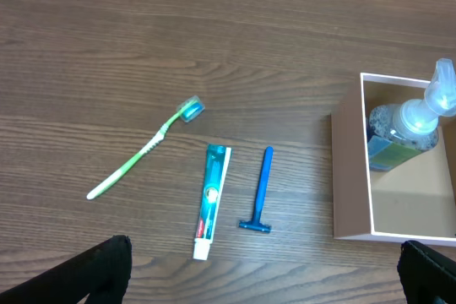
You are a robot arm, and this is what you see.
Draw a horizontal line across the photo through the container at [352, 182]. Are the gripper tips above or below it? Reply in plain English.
The gripper tips appear below the container at [352, 182] in the photo.
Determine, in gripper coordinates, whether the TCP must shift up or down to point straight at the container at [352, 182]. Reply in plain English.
Move the gripper down.
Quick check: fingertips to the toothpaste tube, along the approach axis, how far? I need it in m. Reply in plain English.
Still 0.205 meters.
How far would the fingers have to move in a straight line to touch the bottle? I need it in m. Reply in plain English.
0.250 meters from the fingertips.
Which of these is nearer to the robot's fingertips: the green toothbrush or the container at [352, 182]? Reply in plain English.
Go with the container.
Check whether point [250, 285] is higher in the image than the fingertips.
No.
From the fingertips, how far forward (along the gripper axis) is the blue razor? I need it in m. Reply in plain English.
About 0.222 meters along the axis.
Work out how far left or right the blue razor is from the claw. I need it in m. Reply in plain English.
Estimate: 0.006 meters to the left.
